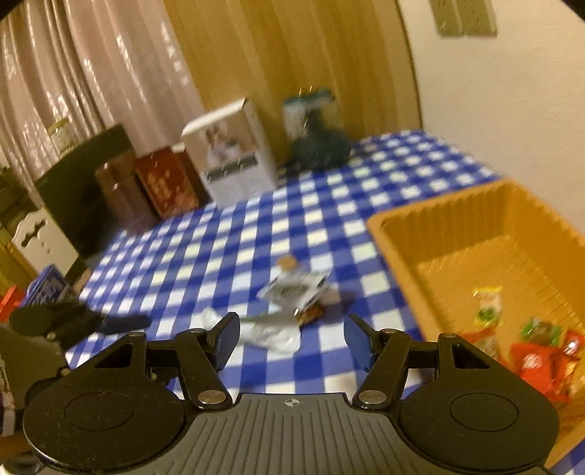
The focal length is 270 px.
Let me know the depth of the orange bin at (494, 234). (Unit: m)
0.275 m
Need depth of the table at (227, 252) from the camera. (Unit: m)
0.433 m
Please report the distance between the lens and the spot at pixel (443, 54). (Unit: m)
0.374 m
The spot at pixel (265, 289) is it farther from camera than the spot at pixel (138, 204)? Return a boolean.
false
Give me the range from the camera to the spot at pixel (466, 161). (Unit: m)
0.431 m
how far away is the spot at pixel (388, 188) from the table at (227, 252)
(Unit: m)
0.289 m
